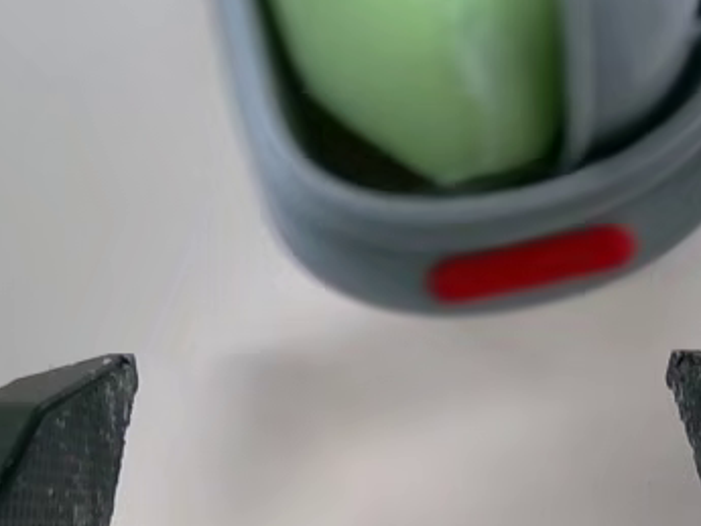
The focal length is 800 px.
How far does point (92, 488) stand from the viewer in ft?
0.271

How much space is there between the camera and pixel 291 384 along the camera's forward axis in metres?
0.124

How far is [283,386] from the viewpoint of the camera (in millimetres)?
124

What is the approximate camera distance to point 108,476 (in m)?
0.089

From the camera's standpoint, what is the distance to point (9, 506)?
0.062 m

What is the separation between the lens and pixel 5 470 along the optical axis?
64 millimetres
